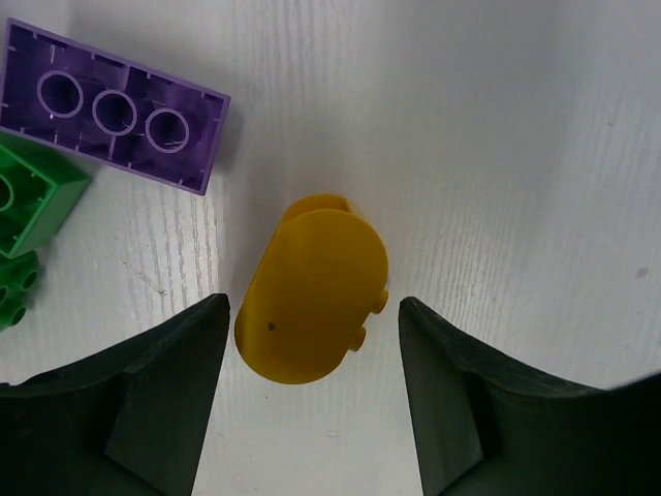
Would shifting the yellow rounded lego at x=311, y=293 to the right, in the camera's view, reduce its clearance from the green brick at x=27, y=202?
No.
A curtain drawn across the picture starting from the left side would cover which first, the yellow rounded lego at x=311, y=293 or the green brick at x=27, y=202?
The green brick.
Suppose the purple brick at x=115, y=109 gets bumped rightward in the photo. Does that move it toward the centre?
Yes.
